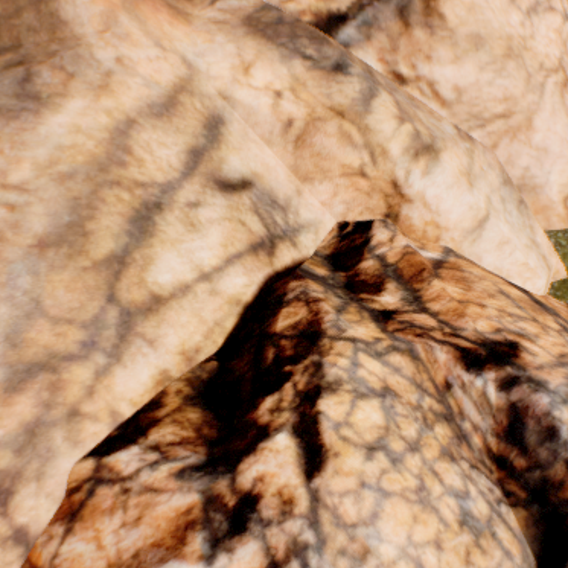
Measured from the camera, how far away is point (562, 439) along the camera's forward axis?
346cm

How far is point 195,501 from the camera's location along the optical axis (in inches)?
117

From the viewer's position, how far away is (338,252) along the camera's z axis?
5694 mm

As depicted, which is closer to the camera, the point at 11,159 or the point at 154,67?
the point at 11,159

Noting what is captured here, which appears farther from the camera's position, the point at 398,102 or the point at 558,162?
the point at 558,162

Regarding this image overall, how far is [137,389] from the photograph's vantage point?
3936 millimetres

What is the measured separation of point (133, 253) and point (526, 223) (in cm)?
550

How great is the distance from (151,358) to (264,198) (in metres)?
2.33

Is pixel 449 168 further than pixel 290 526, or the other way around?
pixel 449 168

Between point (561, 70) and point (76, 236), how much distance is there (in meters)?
8.14

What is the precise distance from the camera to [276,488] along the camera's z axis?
2.96 metres

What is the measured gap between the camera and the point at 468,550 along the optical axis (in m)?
2.94

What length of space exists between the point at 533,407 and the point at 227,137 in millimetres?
4156

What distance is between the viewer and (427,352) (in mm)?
3871

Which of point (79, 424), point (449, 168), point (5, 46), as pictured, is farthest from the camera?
point (449, 168)

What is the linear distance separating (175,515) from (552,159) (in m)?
7.76

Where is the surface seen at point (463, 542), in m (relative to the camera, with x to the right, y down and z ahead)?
(1.19, 1.71, 2.97)

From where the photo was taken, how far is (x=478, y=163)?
6.50 meters

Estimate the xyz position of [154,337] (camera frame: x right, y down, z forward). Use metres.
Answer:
(-1.05, 0.46, 4.19)

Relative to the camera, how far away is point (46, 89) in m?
4.62

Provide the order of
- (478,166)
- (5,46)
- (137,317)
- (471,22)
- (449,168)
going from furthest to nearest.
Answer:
(471,22), (478,166), (449,168), (5,46), (137,317)

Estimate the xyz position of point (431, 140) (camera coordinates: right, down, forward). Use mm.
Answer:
(1788, -1688, 5795)

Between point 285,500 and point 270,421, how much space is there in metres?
0.60
